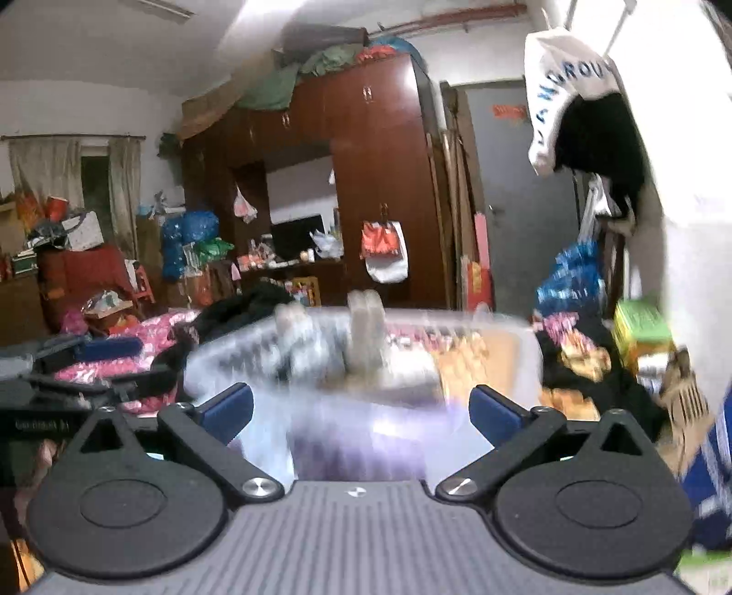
Point to the brown wardrobe, then give the depth in metres. (366, 183), 2.49 m
Work out how much farther the point at (586, 56) lies from the camera than the point at (503, 523) does. Report lengths in metres. Just the number. 0.82
